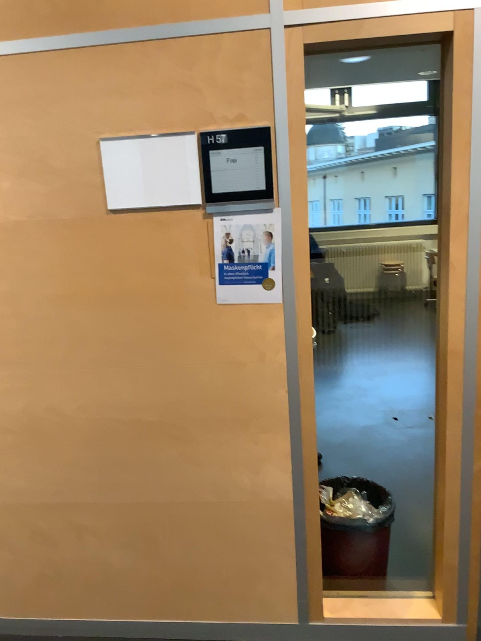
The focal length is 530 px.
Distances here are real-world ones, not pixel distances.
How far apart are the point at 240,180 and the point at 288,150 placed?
6.5 inches

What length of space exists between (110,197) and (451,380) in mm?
1213

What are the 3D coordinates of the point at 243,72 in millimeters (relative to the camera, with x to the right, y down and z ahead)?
(10, -700, 1551)

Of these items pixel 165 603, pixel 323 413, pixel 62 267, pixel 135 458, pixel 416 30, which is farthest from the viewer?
pixel 323 413

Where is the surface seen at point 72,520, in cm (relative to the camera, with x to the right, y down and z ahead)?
(-60, 75, 193)

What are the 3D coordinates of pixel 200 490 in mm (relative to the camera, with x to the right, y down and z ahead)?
(-136, 619, 1862)

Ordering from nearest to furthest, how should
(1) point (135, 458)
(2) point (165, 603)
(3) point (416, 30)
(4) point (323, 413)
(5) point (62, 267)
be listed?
(3) point (416, 30)
(5) point (62, 267)
(1) point (135, 458)
(2) point (165, 603)
(4) point (323, 413)

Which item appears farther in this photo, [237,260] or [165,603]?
[165,603]

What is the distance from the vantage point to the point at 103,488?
189 cm

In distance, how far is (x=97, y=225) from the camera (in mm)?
1685

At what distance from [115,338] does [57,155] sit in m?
0.60

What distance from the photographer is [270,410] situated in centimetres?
177

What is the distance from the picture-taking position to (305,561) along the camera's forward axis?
1.91 m

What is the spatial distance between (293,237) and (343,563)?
4.32 ft

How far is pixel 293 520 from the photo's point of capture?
1.86m

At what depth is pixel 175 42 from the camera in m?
1.55

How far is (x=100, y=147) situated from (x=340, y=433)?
259 cm

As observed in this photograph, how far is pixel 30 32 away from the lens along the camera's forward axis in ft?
5.18

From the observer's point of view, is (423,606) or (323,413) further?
(323,413)

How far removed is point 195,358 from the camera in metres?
1.76

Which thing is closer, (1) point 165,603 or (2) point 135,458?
(2) point 135,458

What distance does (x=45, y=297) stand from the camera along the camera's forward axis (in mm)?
1758

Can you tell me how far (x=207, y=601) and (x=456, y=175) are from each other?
1686mm
